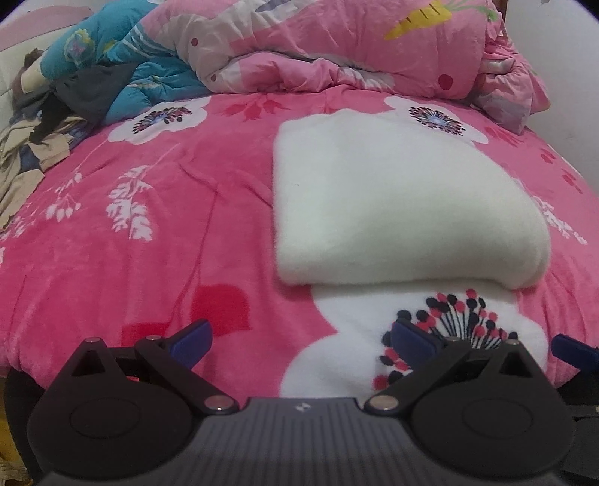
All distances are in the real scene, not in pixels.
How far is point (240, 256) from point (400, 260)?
0.126 metres

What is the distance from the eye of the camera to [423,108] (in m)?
0.538

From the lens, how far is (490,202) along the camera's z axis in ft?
0.568

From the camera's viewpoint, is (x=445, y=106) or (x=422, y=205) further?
(x=445, y=106)

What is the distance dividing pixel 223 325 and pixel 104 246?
159mm

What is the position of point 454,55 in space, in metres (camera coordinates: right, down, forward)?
(0.388, -0.509, 0.487)

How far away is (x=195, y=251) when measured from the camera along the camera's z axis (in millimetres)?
229

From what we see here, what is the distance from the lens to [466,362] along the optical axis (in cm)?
7.8

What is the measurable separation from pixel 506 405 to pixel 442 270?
157 mm

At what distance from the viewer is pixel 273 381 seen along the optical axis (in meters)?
0.157

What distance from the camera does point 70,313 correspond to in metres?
0.168

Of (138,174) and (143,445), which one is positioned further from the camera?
(138,174)

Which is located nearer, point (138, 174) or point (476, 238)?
point (476, 238)

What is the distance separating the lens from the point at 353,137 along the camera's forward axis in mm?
265

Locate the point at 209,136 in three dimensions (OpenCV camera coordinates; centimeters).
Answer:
(-14.7, -18.9, 39.6)

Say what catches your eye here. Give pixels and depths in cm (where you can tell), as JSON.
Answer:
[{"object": "blue quilt", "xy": [163, 78], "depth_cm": 50.2}, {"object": "cream white knitted garment", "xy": [393, 202], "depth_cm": 18.5}, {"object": "pink flowered bed cover", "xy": [142, 239], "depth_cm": 23.2}, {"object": "crumpled pink quilt", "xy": [337, 41], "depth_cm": 50.8}, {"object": "white wall", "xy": [561, 67]}]

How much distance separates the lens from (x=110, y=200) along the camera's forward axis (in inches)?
10.85

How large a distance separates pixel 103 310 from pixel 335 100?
555 millimetres
